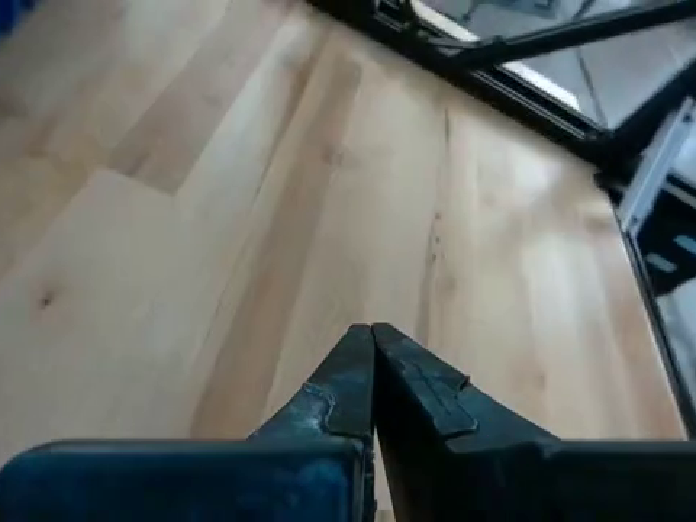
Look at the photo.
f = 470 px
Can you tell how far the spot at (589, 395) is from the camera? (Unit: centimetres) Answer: It's roughly 34.0 centimetres from the lens.
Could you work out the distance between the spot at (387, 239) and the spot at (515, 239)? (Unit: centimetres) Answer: They're about 14.0 centimetres apart.
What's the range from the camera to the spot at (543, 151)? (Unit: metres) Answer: 0.543 metres from the camera.
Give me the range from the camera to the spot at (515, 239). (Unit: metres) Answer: It's roughly 0.412 metres from the lens.
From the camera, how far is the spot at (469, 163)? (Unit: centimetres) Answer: Depth: 45.2 centimetres.
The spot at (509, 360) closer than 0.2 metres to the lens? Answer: no
